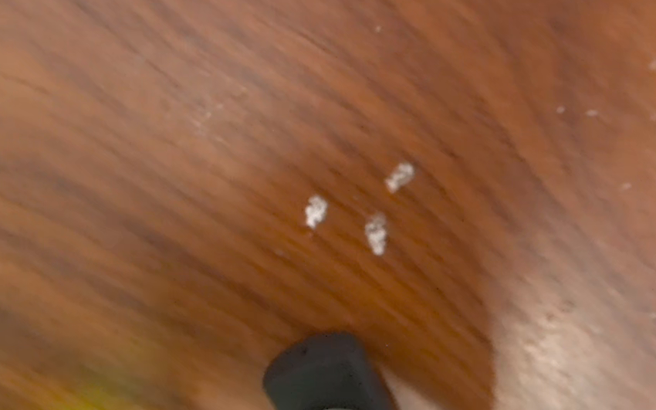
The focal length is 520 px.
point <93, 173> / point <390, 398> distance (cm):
6.5
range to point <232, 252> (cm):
9.1
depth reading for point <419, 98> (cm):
7.8
